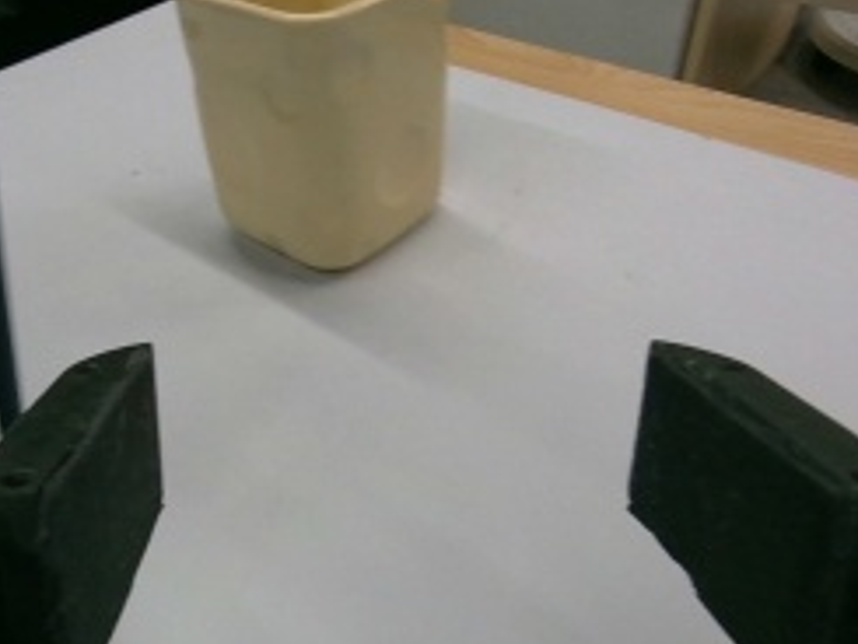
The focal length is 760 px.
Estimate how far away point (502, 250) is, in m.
0.32
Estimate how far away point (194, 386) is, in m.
0.28
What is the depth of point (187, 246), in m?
0.34
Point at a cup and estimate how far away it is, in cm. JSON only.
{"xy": [316, 92], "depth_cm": 25.6}
